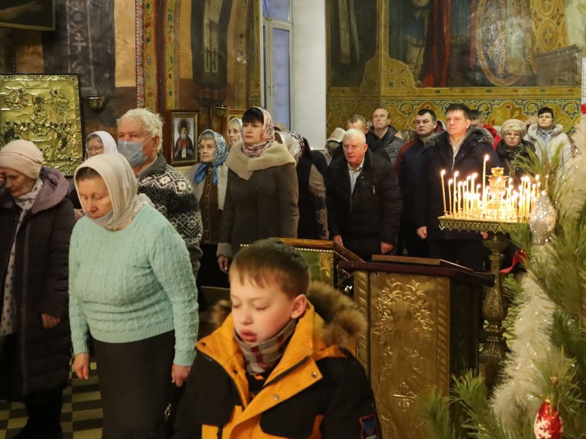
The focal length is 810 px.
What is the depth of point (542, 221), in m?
2.068
